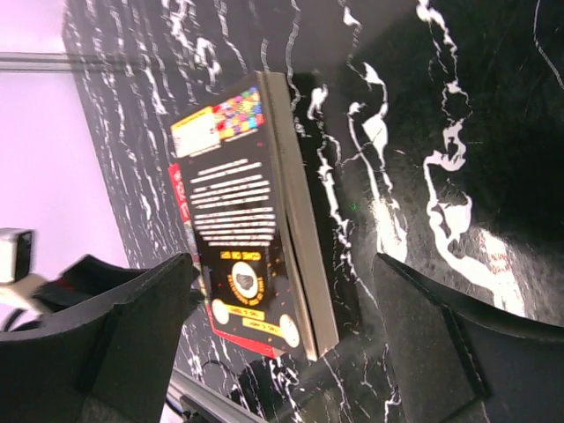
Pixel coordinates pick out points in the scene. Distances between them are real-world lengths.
> Give an estimate of the distance between the point at 389,81 and the point at 471,225. No need to be exact.
around 0.08m
> How far does the camera sit from the point at 389,81? No need to be exact.
around 0.17m
> Which is further into the scene, the point at 471,225 or the point at 343,276?
the point at 343,276
> Could you estimate how far the point at 475,24 is from the camera? No need to be exact.
around 0.14m
> Please tell me the depth of the point at 520,159 as seen from the camera. No need to be exact.
around 0.14m
> Any idea how far the point at 475,24 is from the point at 520,159? No need to be exact.
around 0.06m
> Camera-to-point at 522,14 range? No need to be exact.
around 0.13m
> What's the distance from my viewpoint to the point at 438,67? No need to be exact.
around 0.15m
